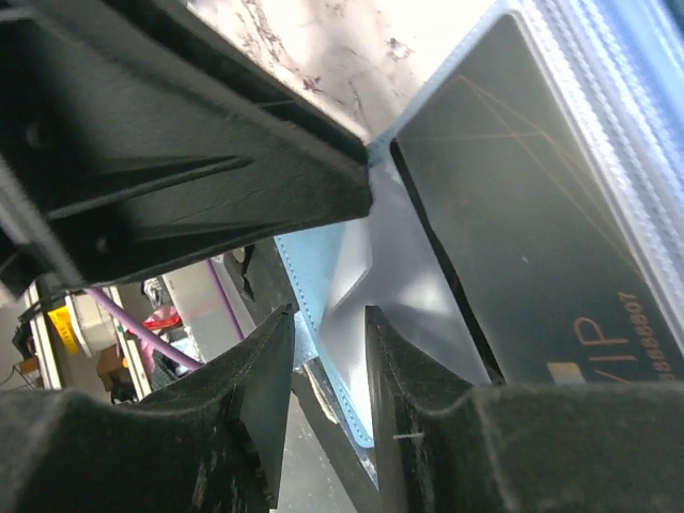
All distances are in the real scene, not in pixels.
Q: distance between the point at column 436, row 306 and the point at column 423, row 121?
5.6 cm
If you stretched a string from the point at column 252, row 317 straight to the point at column 331, row 196, how long would it be?
27.0 cm
depth of the point at column 304, row 176
10.9 cm
Let me know the depth of the point at column 572, row 43.
8.1 cm
how far is it the point at column 304, row 176 to the point at column 572, row 43
6.5 cm
